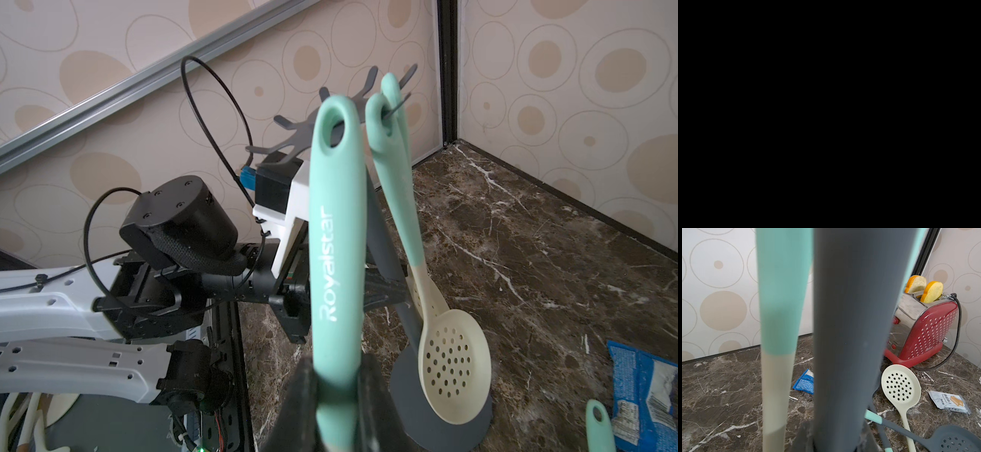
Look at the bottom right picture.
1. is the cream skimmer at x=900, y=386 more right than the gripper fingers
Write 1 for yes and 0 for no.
1
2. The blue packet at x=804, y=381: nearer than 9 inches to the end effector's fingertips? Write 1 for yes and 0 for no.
0
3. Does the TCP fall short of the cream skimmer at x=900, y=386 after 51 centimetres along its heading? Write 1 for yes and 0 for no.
0
